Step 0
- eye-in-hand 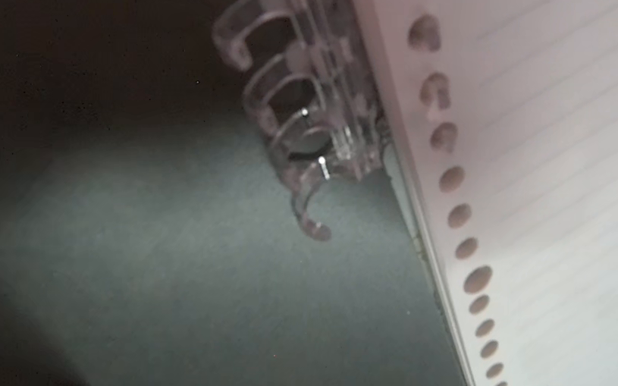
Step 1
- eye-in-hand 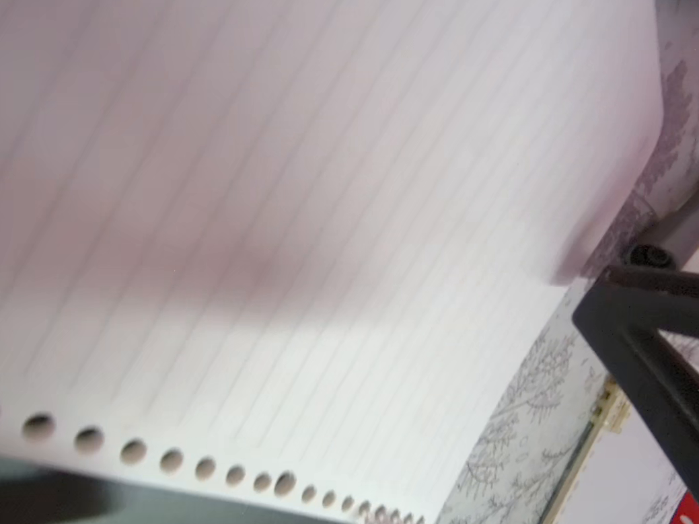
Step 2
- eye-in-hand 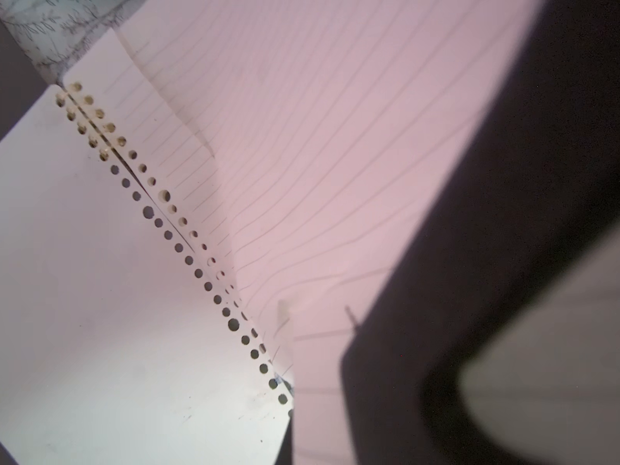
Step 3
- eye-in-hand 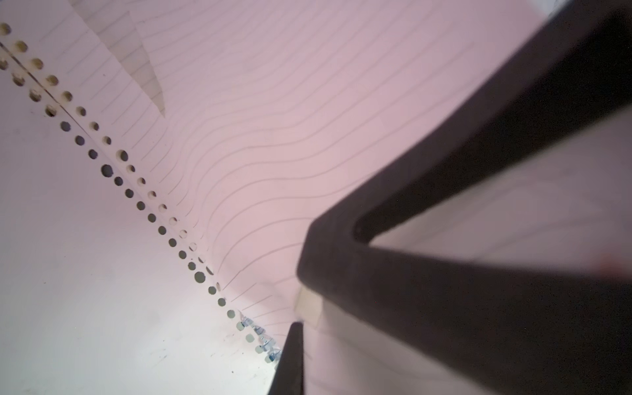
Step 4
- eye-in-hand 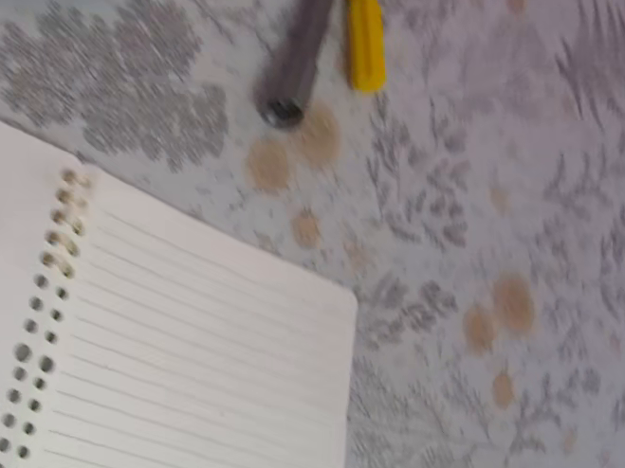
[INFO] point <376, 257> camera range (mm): 396
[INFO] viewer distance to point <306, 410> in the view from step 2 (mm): 75
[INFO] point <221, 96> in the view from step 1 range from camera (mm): 83
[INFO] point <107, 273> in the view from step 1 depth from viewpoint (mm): 80
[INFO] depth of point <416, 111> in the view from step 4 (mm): 447
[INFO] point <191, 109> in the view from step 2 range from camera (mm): 154
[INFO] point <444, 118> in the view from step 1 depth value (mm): 116
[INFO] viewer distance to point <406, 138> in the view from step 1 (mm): 111
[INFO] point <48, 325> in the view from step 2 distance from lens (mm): 178
